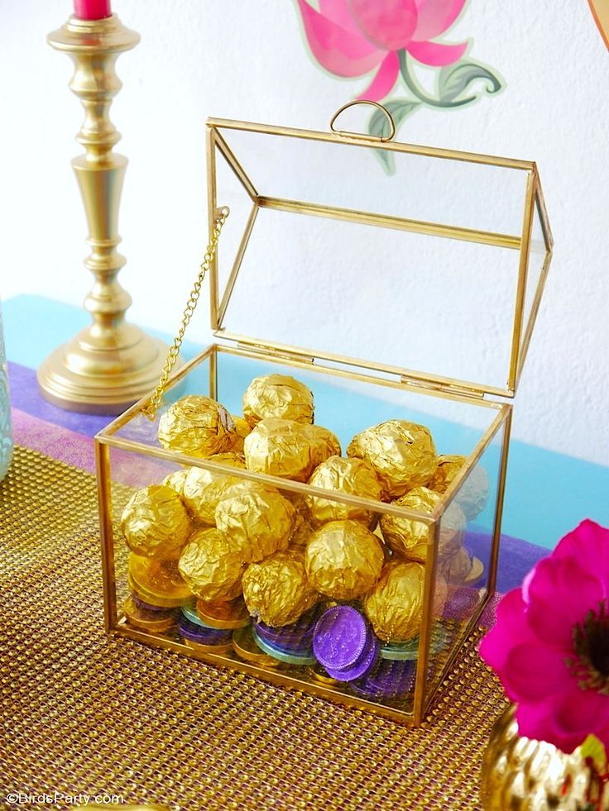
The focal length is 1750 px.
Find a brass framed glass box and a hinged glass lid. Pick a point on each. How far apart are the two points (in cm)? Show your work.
Brass framed glass box: at (357, 309), depth ≈ 79.5 cm
Hinged glass lid: at (376, 255), depth ≈ 77.6 cm
Offset across the image ≈ 2.5 cm
Depth offset = 79.5 - 77.6 = 1.9 cm
Total distance = √(offset across the image² + depth offset²) = √(2.5² + 1.9²) = 3.1 cm
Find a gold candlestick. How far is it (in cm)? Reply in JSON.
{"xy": [101, 177], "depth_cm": 92.2}
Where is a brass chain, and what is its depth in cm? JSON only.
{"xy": [186, 315], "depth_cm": 77.6}
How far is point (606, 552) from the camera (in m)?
0.568
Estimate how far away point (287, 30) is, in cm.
94.3
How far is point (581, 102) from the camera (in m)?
0.871
